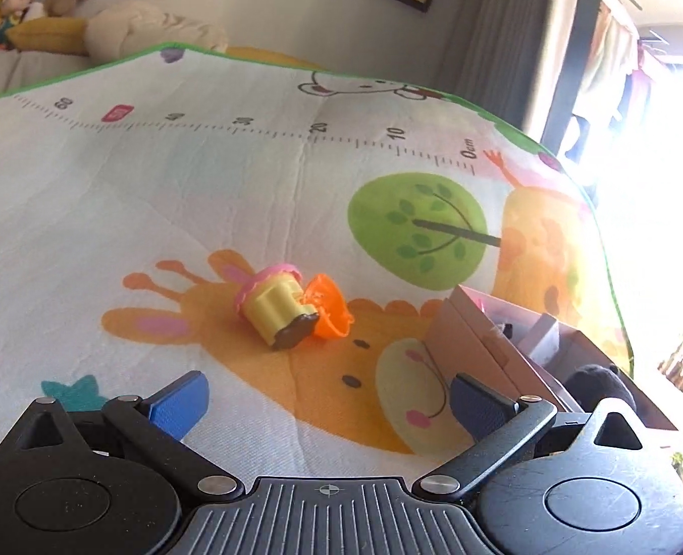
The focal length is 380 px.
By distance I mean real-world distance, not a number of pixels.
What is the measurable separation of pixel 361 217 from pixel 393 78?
3.124 feet

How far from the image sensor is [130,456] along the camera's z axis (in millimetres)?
73

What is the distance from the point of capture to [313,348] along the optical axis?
282 millimetres

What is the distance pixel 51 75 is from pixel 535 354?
4.037 feet

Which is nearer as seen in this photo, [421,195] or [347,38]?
[421,195]

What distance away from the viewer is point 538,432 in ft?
0.251

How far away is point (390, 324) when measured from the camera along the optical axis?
37.0 centimetres

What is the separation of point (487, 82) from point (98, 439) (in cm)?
99.4

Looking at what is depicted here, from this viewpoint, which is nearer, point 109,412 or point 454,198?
point 109,412

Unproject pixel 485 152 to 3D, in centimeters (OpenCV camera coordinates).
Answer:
(20.1, -17.4, 47.7)

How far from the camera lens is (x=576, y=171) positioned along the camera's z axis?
2.164m

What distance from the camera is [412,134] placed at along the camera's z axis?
46.9 cm

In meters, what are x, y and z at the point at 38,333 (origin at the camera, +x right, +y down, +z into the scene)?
(-0.177, 0.032, 0.166)

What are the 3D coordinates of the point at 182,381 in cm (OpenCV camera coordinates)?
(-5.3, 3.5, 11.6)

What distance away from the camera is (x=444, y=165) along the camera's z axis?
445mm

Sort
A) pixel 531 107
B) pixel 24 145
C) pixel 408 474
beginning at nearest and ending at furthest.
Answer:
pixel 408 474 → pixel 24 145 → pixel 531 107

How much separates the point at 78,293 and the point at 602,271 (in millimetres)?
648

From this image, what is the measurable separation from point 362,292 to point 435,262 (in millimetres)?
89

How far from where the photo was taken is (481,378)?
259 mm

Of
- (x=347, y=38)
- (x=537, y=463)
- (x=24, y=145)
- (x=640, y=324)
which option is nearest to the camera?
(x=537, y=463)

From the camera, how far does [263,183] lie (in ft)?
1.286

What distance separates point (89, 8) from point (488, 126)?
1.270 metres

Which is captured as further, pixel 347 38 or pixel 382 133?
pixel 347 38
